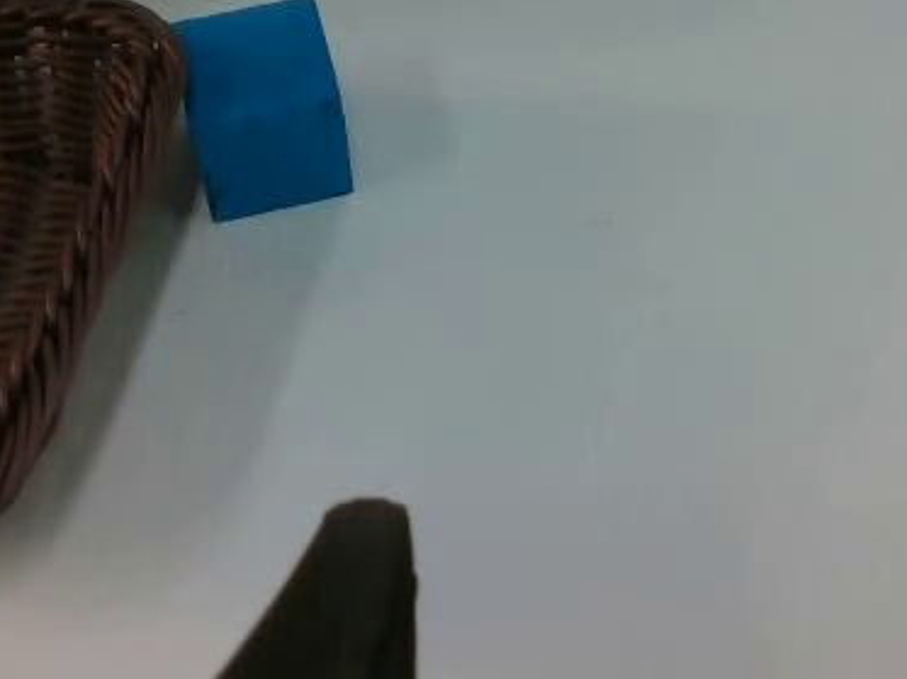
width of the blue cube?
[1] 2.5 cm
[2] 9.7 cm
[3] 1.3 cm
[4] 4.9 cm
[4]
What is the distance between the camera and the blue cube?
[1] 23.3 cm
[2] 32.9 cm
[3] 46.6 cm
[3]
